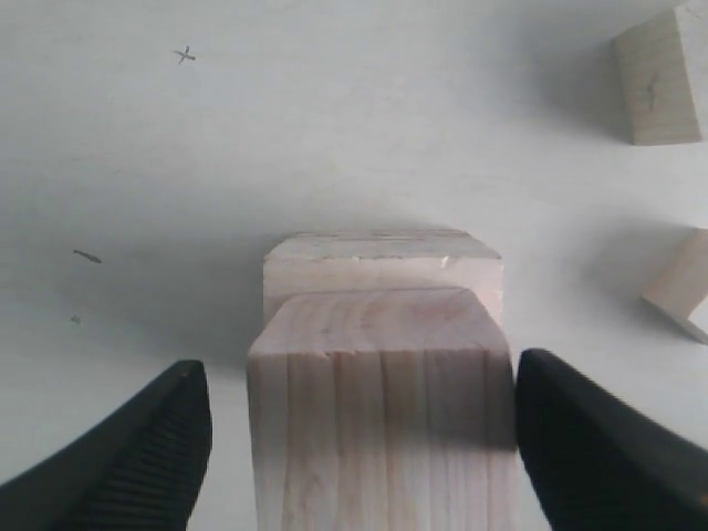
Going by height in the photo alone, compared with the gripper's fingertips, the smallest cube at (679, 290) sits higher.
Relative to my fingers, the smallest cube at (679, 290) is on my right.
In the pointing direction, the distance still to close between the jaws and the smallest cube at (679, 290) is 0.11 m.
